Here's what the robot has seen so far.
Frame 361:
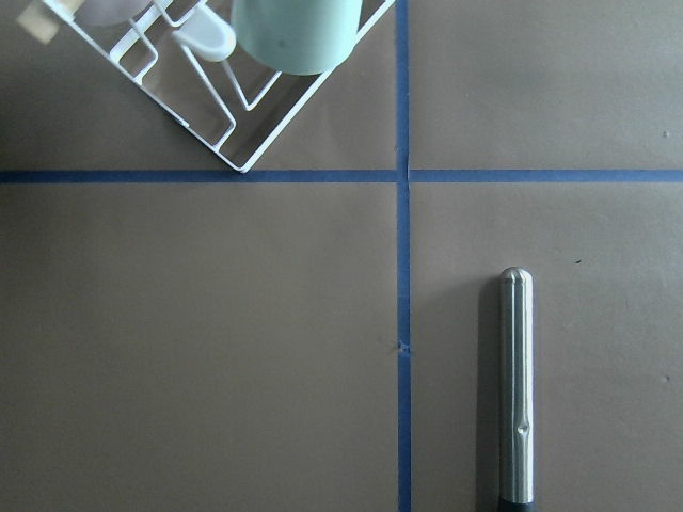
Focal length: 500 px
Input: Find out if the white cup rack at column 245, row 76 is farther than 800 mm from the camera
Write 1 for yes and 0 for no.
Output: 0
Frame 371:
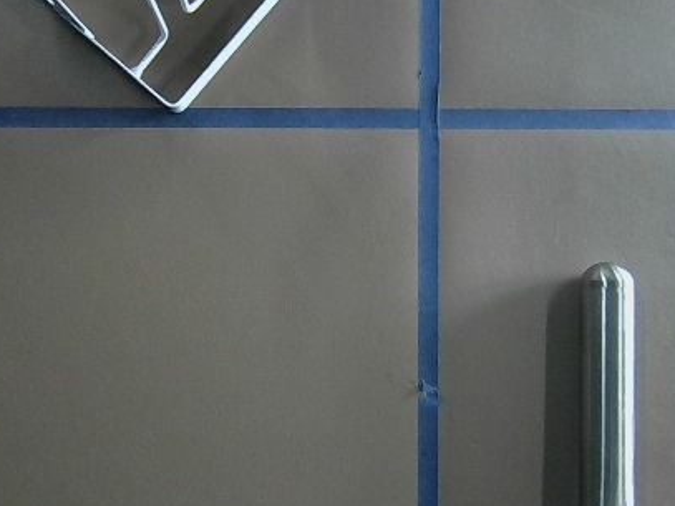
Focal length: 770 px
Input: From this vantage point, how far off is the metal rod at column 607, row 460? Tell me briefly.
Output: Somewhere near 372 mm.
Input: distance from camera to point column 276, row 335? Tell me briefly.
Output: Depth: 376 mm.
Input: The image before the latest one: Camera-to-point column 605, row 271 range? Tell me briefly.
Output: Its depth is about 388 mm.
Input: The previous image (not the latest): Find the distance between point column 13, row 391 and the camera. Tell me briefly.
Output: The camera is 379 mm from point column 13, row 391.
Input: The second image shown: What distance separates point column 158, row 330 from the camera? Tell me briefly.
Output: 372 mm or so.
